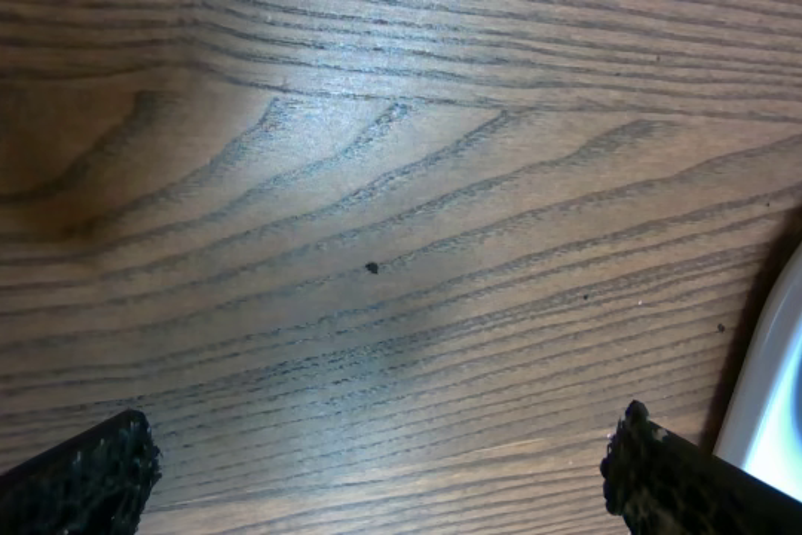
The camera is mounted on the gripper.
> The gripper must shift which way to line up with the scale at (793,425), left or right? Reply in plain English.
In the photo, the scale is found to the right of the gripper.
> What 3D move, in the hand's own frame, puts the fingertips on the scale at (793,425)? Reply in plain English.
The TCP reaches the scale at (793,425) after a tool-frame translation of 165 mm right, 71 mm down and 76 mm forward.
